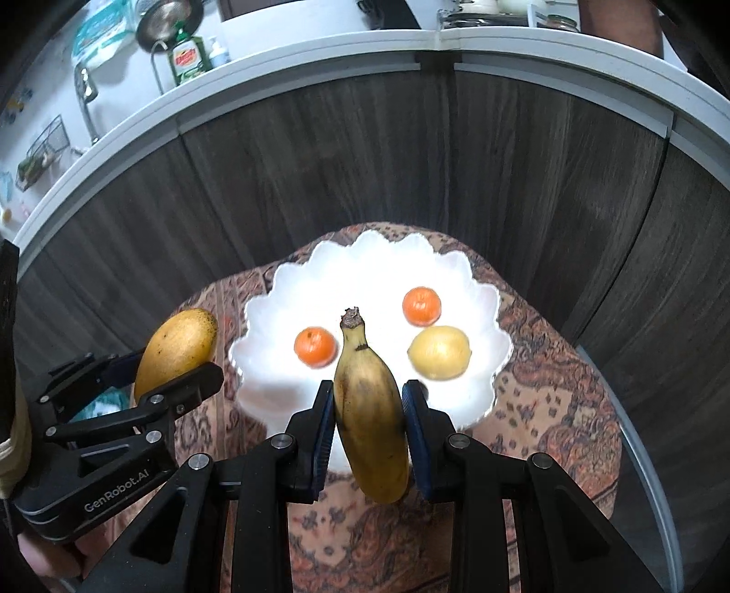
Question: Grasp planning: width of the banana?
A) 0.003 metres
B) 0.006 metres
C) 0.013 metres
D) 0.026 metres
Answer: D

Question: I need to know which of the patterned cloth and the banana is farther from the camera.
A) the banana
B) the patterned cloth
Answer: B

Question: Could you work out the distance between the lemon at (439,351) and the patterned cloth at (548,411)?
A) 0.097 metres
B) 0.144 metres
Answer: B

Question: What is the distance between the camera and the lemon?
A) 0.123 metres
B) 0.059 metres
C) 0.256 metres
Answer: C

